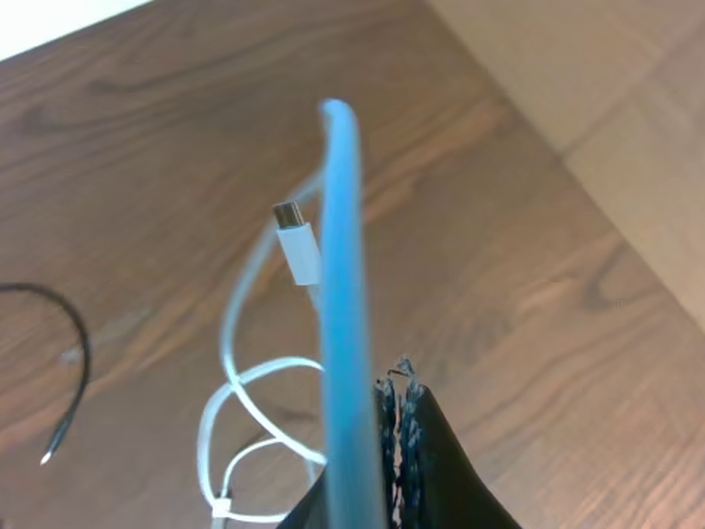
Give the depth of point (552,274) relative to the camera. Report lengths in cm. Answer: 51.1 centimetres
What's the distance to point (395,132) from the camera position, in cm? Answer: 54.1 centimetres
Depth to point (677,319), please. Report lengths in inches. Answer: 20.1 inches
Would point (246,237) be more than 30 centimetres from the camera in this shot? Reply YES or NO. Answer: YES
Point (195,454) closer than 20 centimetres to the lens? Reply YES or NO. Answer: NO
